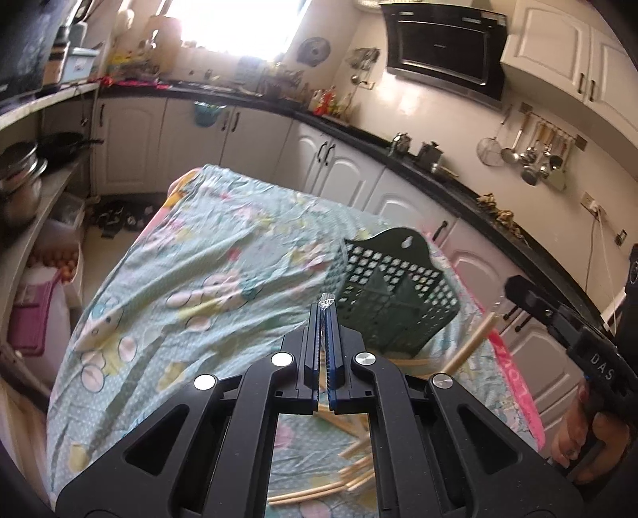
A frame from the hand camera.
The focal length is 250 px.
camera-to-light blue patterned cloth at column 192, row 275 distance (m) = 0.31
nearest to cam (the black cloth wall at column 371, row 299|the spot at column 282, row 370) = black cloth wall not found
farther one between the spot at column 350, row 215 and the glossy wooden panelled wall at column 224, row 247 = no glossy wooden panelled wall in this image
camera range to the wall at column 511, row 184 (m) = 0.96
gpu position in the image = not in the image
